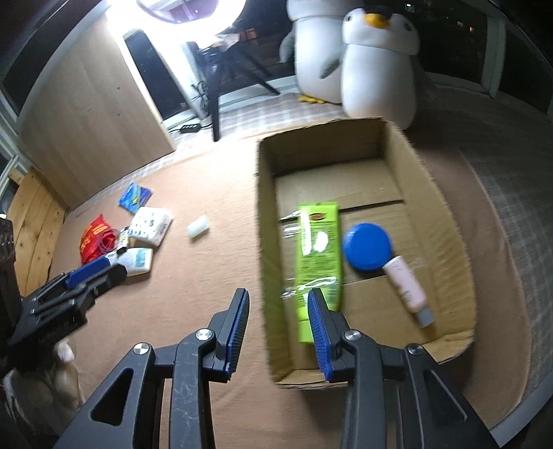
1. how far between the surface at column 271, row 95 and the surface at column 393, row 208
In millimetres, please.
approximately 391 millimetres
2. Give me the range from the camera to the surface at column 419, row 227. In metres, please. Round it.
approximately 0.19 metres
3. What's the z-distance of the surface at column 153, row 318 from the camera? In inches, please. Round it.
approximately 10 inches
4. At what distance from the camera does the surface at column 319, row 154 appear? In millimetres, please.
approximately 259 millimetres
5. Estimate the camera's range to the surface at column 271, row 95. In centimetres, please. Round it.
approximately 42 centimetres
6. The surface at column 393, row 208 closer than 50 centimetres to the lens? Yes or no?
yes
